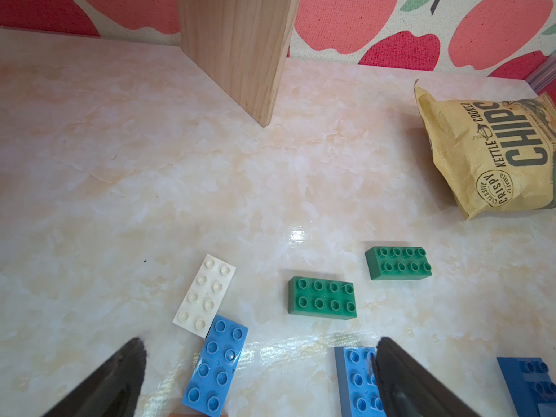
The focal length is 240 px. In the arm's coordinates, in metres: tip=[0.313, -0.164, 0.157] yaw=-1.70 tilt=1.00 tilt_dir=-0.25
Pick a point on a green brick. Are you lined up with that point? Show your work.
Green brick: at (322, 298)
Spot straight below the gripper: (236, 355)
Error right in the picture ~ 0.083 m
Error up in the picture ~ 0.046 m
Picture right, in the arm's axes = (cos(yaw), sin(yaw)) = (cos(-1.70), sin(-1.70)) = (-0.129, -0.992)
Picture up, in the arm's axes = (-sin(yaw), cos(yaw)) = (0.992, -0.129)
Move = error right * picture right + error up * picture up = 0.083 * (-0.129, -0.992) + 0.046 * (0.992, -0.129) = (0.035, -0.088) m
New position = tip + move = (0.313, -0.164) + (0.035, -0.088) = (0.348, -0.252) m
Length of the move = sqrt(0.035**2 + (-0.088)**2) = 0.095 m
Lined up (within 0.02 m)? 0.095 >= 0.02, so no
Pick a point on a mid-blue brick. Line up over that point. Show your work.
Mid-blue brick: at (214, 370)
Spot straight below the gripper: (236, 355)
Error right in the picture ~ -0.017 m
Error up in the picture ~ -0.009 m
Picture right, in the arm's axes = (cos(yaw), sin(yaw)) = (cos(-1.70), sin(-1.70)) = (-0.129, -0.992)
Picture up, in the arm's axes = (-sin(yaw), cos(yaw)) = (0.992, -0.129)
Move = error right * picture right + error up * picture up = -0.017 * (-0.129, -0.992) + (-0.009) * (0.992, -0.129) = (-0.007, 0.018) m
New position = tip + move = (0.313, -0.164) + (-0.007, 0.018) = (0.306, -0.146) m
Length of the move = sqrt((-0.007)**2 + 0.018**2) = 0.019 m
Already lined up (within 0.02 m)? 0.019 < 0.02, so yes
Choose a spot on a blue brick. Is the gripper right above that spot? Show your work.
Blue brick: at (524, 371)
Spot straight below the gripper: (236, 355)
Error right in the picture ~ 0.280 m
Error up in the picture ~ -0.013 m
Picture right, in the arm's axes = (cos(yaw), sin(yaw)) = (cos(-1.70), sin(-1.70)) = (-0.129, -0.992)
Picture up, in the arm's axes = (-sin(yaw), cos(yaw)) = (0.992, -0.129)
Move = error right * picture right + error up * picture up = 0.280 * (-0.129, -0.992) + (-0.013) * (0.992, -0.129) = (-0.049, -0.276) m
New position = tip + move = (0.313, -0.164) + (-0.049, -0.276) = (0.264, -0.440) m
Length of the move = sqrt((-0.049)**2 + (-0.276)**2) = 0.280 m
Lined up (within 0.02 m)? 0.280 >= 0.02, so no
